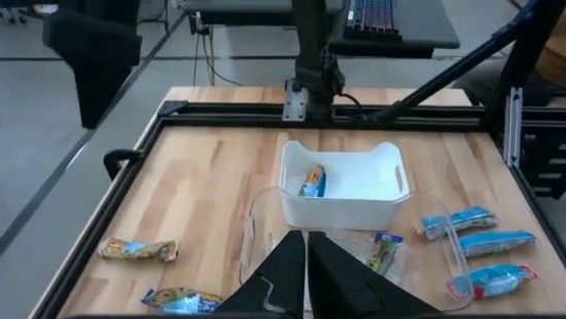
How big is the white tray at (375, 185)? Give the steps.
True span ~ 20.4 cm
Edges: (280, 184), (407, 187)
Span in pixels = sqrt((407 - 280)**2 + (187 - 184)**2) = 127 px
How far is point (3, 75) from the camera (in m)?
2.949
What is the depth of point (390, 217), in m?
0.507
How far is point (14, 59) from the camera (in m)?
3.168
